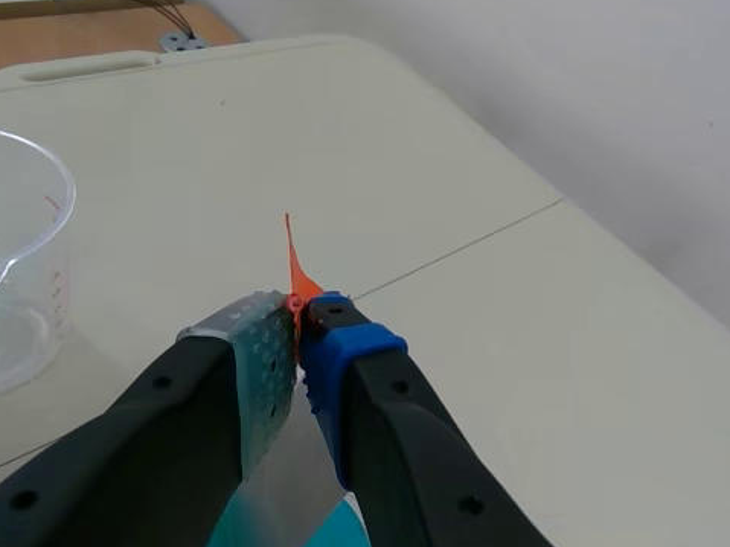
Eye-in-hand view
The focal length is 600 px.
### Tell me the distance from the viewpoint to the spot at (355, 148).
~47 centimetres

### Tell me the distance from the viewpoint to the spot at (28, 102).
~39 centimetres

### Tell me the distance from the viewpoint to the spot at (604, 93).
~58 centimetres

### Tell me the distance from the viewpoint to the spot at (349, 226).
~41 centimetres

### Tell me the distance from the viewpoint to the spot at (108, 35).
~87 centimetres

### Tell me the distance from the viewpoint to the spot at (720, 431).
~37 centimetres

